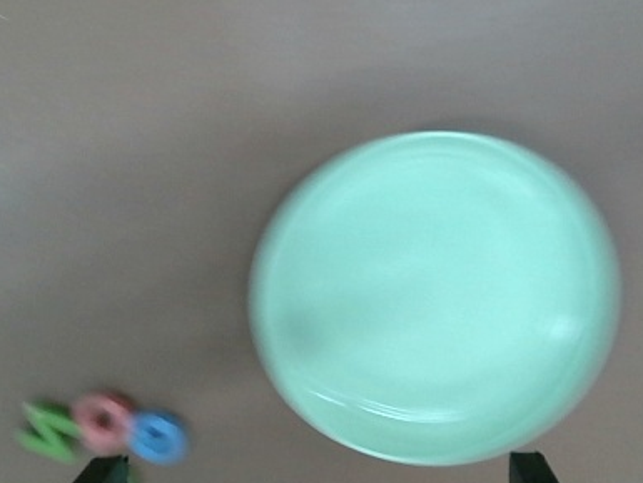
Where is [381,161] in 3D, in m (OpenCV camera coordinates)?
(0.033, -0.044, 0.352)

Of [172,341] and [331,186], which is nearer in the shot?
[331,186]

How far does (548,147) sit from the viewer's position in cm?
35.8

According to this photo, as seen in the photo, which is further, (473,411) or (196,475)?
(196,475)

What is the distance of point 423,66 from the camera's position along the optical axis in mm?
351

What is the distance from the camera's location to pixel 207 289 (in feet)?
1.278

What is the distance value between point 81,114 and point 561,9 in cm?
27.2

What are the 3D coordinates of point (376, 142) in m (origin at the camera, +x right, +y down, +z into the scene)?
(0.029, -0.052, 0.337)

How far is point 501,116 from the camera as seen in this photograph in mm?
355

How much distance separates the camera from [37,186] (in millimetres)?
381

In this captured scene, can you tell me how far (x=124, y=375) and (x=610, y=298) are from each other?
0.292 metres

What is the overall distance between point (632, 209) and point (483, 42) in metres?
0.130

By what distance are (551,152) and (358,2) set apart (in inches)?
5.38

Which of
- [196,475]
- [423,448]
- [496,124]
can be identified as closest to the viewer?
[496,124]

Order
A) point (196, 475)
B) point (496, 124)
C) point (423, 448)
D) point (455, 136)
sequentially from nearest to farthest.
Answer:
point (455, 136) < point (496, 124) < point (423, 448) < point (196, 475)

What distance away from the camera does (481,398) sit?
39.0cm

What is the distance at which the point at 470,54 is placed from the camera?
348 millimetres

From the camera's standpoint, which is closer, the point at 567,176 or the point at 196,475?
the point at 567,176

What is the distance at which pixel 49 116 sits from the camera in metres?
0.371

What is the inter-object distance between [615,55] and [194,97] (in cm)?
23.4

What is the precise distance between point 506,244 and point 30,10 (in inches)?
11.59

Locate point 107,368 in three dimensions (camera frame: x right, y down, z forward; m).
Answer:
(-0.130, 0.078, 0.406)

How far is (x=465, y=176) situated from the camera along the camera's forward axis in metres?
0.359
